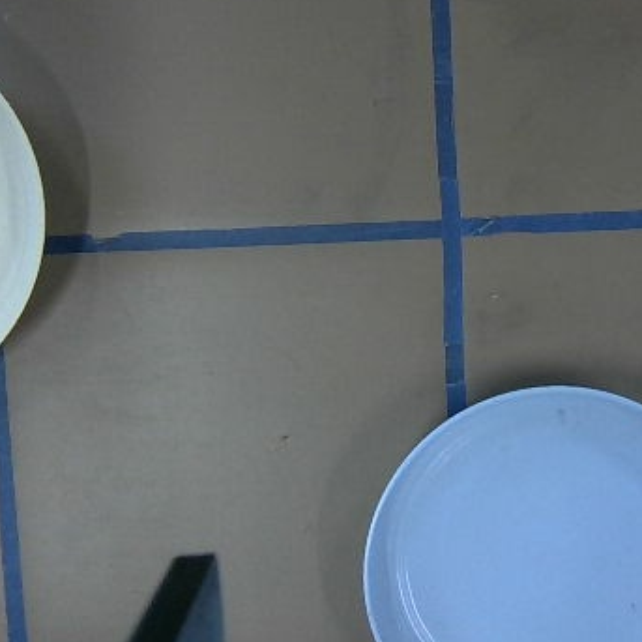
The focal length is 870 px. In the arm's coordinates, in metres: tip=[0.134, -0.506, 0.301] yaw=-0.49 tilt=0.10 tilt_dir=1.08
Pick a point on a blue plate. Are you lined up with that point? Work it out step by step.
Blue plate: at (556, 547)
Going straight down, the gripper lands at: (440, 354)
Error right in the picture ≈ 0.061 m
Error up in the picture ≈ -0.107 m
Picture right, in the arm's axes = (cos(yaw), sin(yaw)) = (cos(-0.49), sin(-0.49)) = (0.882, -0.471)
Picture up, in the arm's axes = (-sin(yaw), cos(yaw)) = (0.471, 0.882)
Move = error right × picture right + error up × picture up = 0.061 × (0.882, -0.471) + (-0.107) × (0.471, 0.882) = (0.003, -0.123) m
Goal = tip + move = (0.134, -0.506) + (0.003, -0.123) = (0.137, -0.629) m
Length of the move = √(0.003² + (-0.123)²) = 0.123 m
Lined up (within 0.02 m)? 0.123 ≥ 0.02, so no
